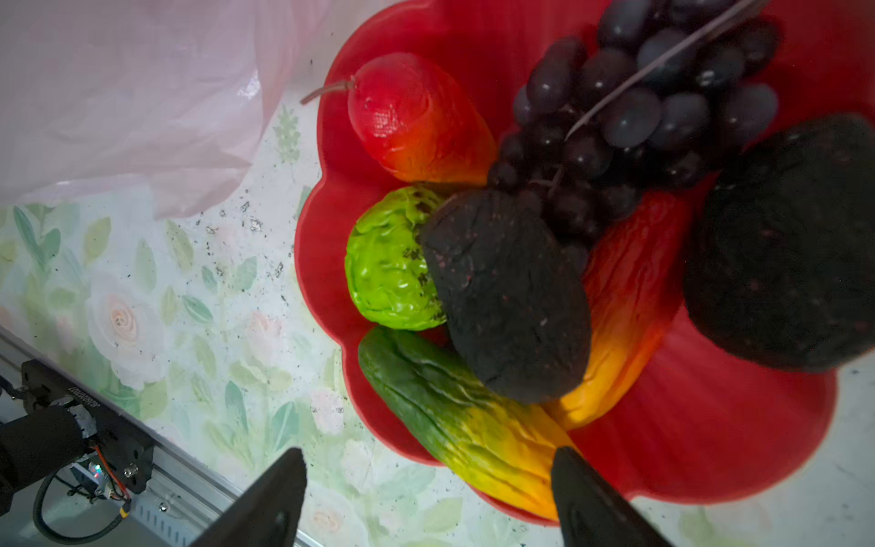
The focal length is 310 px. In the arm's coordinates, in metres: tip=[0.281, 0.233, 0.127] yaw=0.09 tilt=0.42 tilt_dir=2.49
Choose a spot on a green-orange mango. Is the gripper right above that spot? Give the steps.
Green-orange mango: at (455, 416)
Going straight down, the gripper lands at: (460, 383)
Offset right in the picture ≈ 0.000 m
Offset up in the picture ≈ -0.011 m
Picture right, in the arm's axes = (cos(yaw), sin(yaw)) = (cos(0.09), sin(0.09)) = (0.996, 0.090)
Picture up, in the arm's axes = (-sin(yaw), cos(yaw)) = (-0.090, 0.996)
Move = offset right × picture right + offset up × picture up = 0.000 × (0.996, 0.090) + (-0.011) × (-0.090, 0.996) = (0.001, -0.011) m
Target = tip + move = (0.281, 0.233) + (0.001, -0.011) = (0.282, 0.222) m
Length of the move = √(0.001² + (-0.011)²) = 0.011 m
Lined up (within 0.02 m)? 0.011 < 0.02, so yes
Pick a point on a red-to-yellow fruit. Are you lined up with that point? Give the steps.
Red-to-yellow fruit: at (629, 303)
Going straight down, the gripper lands at: (460, 383)
Offset right in the picture ≈ 0.071 m
Offset up in the picture ≈ 0.037 m
Picture right, in the arm's axes = (cos(yaw), sin(yaw)) = (cos(0.09), sin(0.09)) = (0.996, 0.090)
Picture up, in the arm's axes = (-sin(yaw), cos(yaw)) = (-0.090, 0.996)
Move = offset right × picture right + offset up × picture up = 0.071 × (0.996, 0.090) + 0.037 × (-0.090, 0.996) = (0.067, 0.043) m
Target = tip + move = (0.281, 0.233) + (0.067, 0.043) = (0.348, 0.276) m
Length of the move = √(0.067² + 0.043²) = 0.080 m
Lined up (within 0.02 m)? 0.080 ≥ 0.02, so no
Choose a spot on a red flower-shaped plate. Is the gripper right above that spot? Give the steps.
Red flower-shaped plate: at (710, 426)
Going straight down, the gripper lands at: (460, 383)
Offset right in the picture ≈ 0.112 m
Offset up in the picture ≈ -0.018 m
Picture right, in the arm's axes = (cos(yaw), sin(yaw)) = (cos(0.09), sin(0.09)) = (0.996, 0.090)
Picture up, in the arm's axes = (-sin(yaw), cos(yaw)) = (-0.090, 0.996)
Move = offset right × picture right + offset up × picture up = 0.112 × (0.996, 0.090) + (-0.018) × (-0.090, 0.996) = (0.113, -0.008) m
Target = tip + move = (0.281, 0.233) + (0.113, -0.008) = (0.394, 0.225) m
Length of the move = √(0.113² + (-0.008)²) = 0.113 m
Lined up (within 0.02 m)? 0.113 ≥ 0.02, so no
